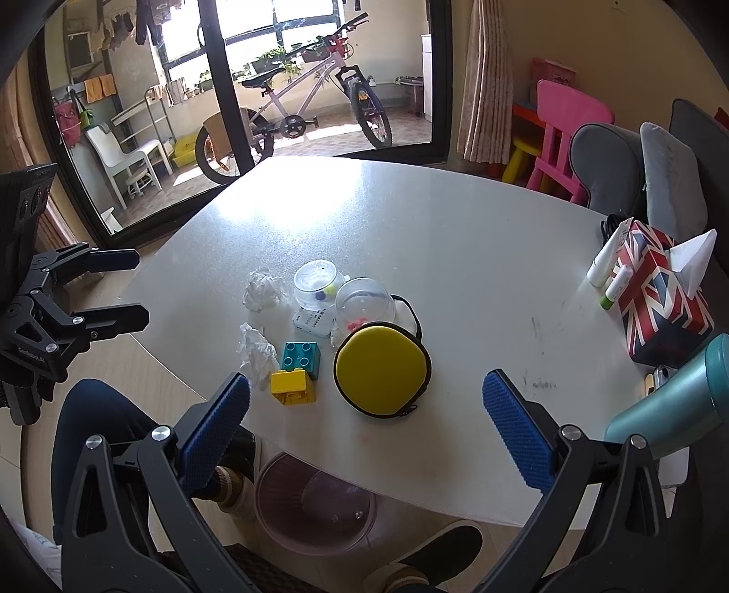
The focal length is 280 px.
For my depth test, please say which of the spot at pixel (583, 399) and the spot at pixel (462, 210) is the farther object.
Answer:
the spot at pixel (462, 210)
Say how much deeper the spot at pixel (289, 326) sits than the spot at pixel (451, 450). Measure in cm.
Answer:
roughly 9.9 centimeters
Could you tell me how far apart the spot at pixel (583, 399) and the spot at pixel (451, 450) really are? Measure in cm.
Answer:
roughly 15.1 centimeters
How far is the spot at pixel (361, 341) from me, looking through this camera? Measure in cm.
Answer:
roughly 22.5 centimeters
Camera-to-spot at pixel (218, 328) range? Measure in cm.
Answer:
roughly 30.6 centimeters
